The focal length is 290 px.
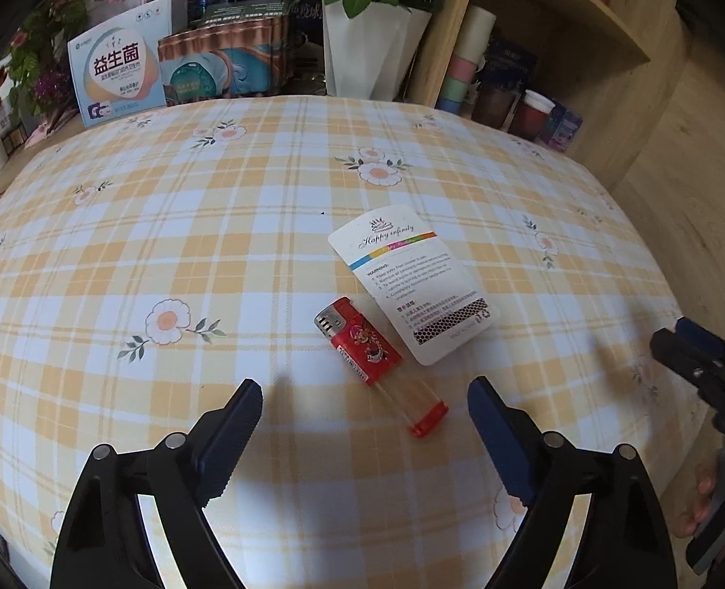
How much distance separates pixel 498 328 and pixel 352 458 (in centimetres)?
12.4

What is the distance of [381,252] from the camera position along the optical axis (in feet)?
0.594

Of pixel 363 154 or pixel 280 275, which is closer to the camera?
pixel 280 275

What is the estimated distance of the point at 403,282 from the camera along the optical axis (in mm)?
169

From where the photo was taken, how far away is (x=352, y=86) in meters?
0.383

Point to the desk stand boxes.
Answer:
(120, 62)

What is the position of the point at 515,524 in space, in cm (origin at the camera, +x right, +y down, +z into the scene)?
(8.6, 12.8, 10.9)

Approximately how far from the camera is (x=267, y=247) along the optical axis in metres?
0.184

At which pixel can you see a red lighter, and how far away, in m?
(372,358), 0.143 m

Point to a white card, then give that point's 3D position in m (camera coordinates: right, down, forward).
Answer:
(415, 281), at (0.031, -0.007, 0.171)

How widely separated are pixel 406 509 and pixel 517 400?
3.64 inches

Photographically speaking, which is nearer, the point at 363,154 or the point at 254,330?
the point at 254,330

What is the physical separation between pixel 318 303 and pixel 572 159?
2.343 ft

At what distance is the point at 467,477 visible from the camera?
0.124 metres

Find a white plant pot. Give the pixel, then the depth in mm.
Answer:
(365, 50), 321 mm

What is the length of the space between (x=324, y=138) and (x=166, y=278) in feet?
0.696

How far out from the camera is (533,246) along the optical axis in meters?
0.239

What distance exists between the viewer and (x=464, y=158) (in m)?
0.308

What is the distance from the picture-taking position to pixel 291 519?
102mm

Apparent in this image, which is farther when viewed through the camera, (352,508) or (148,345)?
(148,345)

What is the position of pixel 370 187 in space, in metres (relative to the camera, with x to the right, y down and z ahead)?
(0.006, -0.090, 0.237)
